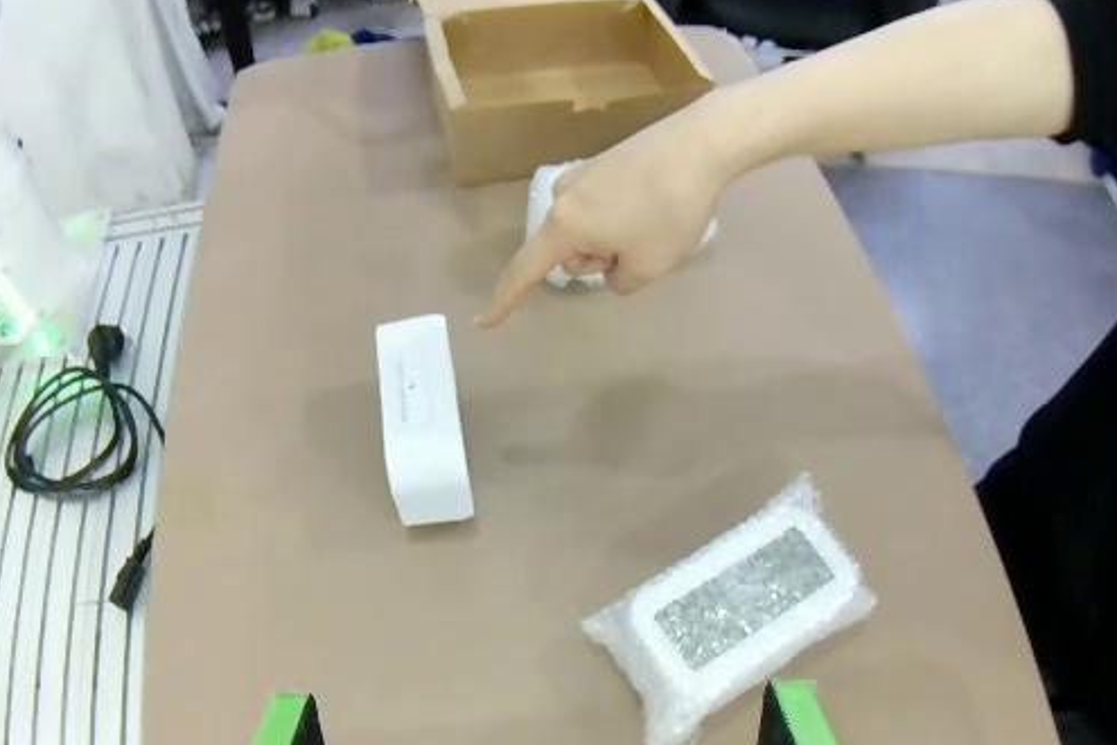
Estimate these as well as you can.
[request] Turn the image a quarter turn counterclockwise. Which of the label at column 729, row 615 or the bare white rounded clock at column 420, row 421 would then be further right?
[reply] the label
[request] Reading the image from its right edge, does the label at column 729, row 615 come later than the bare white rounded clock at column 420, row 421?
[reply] no
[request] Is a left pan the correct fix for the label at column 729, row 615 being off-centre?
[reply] no
